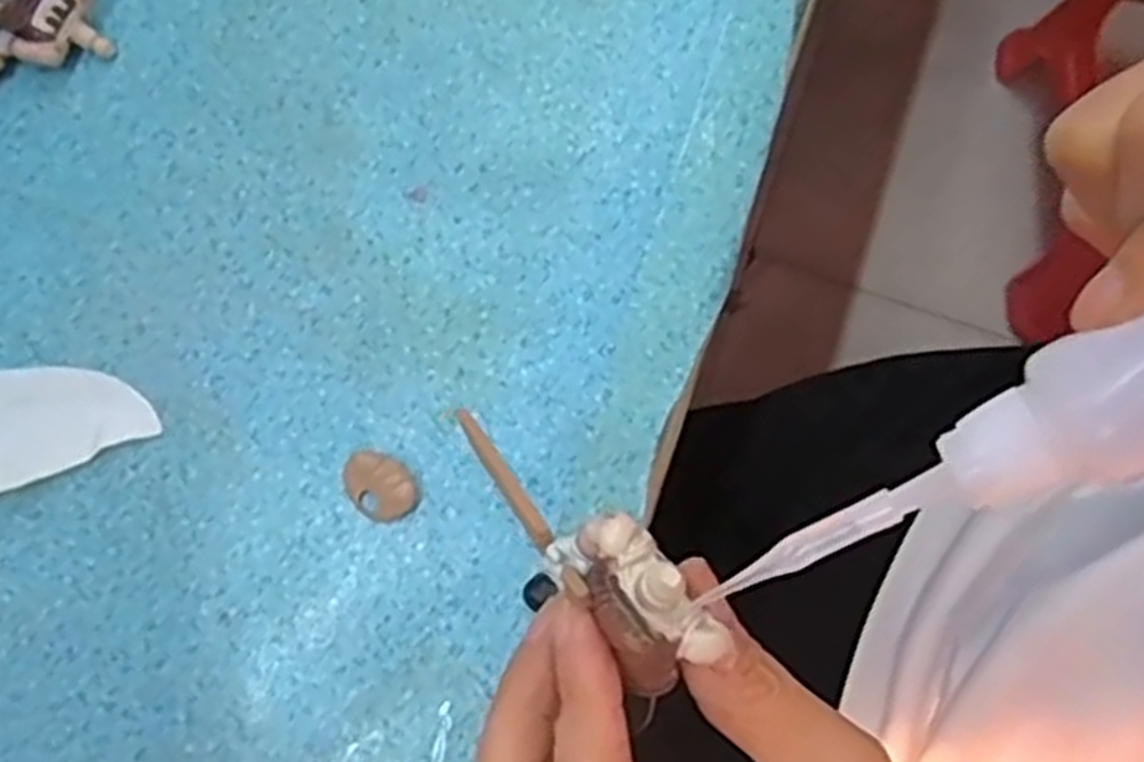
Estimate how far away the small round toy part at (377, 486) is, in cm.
32.0
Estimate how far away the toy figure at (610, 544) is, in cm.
20.5
